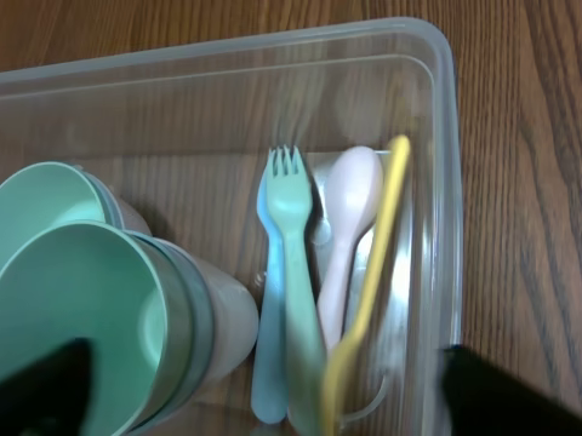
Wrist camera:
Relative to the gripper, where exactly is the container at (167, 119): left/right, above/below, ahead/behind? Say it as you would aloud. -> Left two inches, up one inch and forward seven inches.
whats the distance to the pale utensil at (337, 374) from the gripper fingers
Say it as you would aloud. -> Five inches.
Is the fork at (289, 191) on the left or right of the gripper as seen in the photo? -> Right.
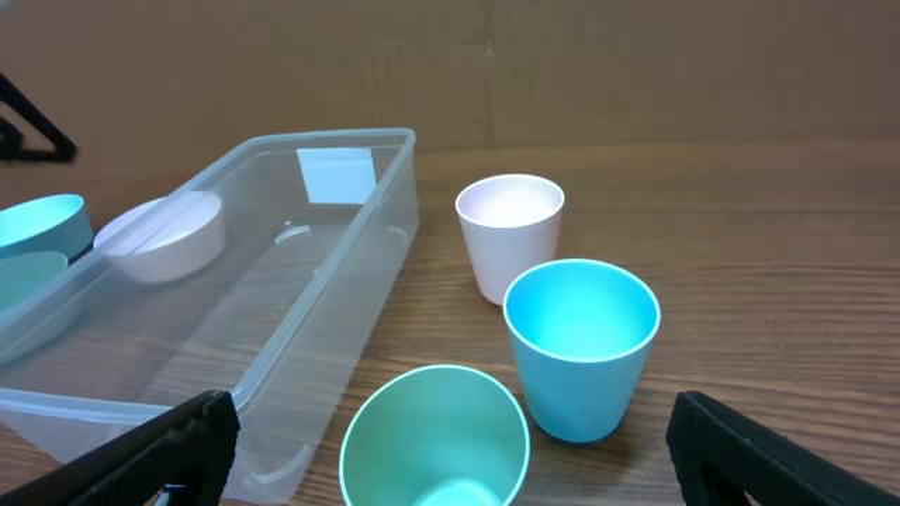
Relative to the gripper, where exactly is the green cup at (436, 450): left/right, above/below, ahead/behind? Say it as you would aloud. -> Left zero inches, down five inches and forward four inches.
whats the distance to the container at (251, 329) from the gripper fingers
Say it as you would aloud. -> Thirteen inches.
